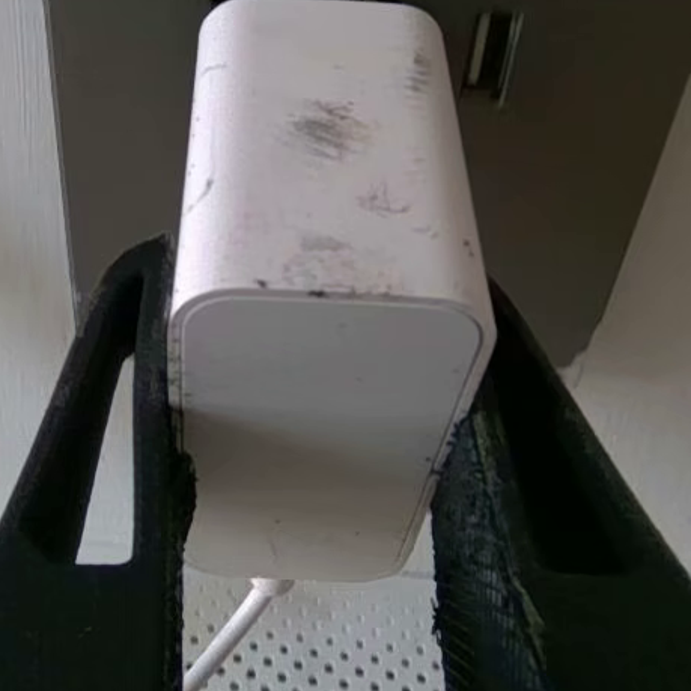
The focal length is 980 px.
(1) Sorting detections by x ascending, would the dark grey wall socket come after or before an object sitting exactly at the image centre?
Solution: after
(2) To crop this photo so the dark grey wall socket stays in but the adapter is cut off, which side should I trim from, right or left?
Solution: left
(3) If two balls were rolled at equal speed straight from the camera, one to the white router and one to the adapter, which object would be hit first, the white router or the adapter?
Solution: the adapter
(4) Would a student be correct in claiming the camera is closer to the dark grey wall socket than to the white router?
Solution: yes
